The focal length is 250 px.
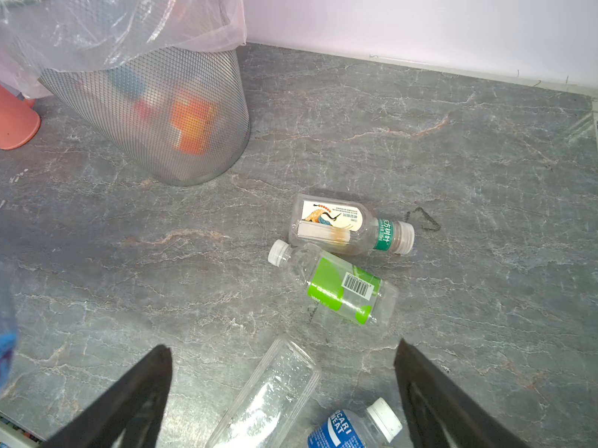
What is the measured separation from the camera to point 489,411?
0.30 meters

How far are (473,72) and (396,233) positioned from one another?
371 millimetres

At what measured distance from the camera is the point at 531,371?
317 millimetres

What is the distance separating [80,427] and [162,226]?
38.0cm

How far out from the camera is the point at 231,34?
0.27 m

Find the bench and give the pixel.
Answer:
[464,155]

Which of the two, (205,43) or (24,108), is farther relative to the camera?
(24,108)

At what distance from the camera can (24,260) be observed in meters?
0.38

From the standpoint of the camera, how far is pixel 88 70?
0.20m

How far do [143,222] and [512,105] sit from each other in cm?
65.0

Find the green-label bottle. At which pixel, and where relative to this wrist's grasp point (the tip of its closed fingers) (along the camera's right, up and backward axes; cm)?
[342,289], offset (5.7, -2.3, -20.2)

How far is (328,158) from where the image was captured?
0.43 metres

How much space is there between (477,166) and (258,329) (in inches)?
15.89

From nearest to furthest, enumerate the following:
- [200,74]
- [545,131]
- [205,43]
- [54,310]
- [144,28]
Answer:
[144,28], [205,43], [200,74], [54,310], [545,131]

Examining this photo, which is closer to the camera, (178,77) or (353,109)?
(178,77)

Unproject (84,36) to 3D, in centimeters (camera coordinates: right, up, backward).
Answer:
(-16.3, 13.3, -17.6)

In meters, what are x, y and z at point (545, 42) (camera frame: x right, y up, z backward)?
(0.408, 0.284, -0.437)

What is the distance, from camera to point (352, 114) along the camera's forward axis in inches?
18.01

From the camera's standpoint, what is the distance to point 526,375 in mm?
316
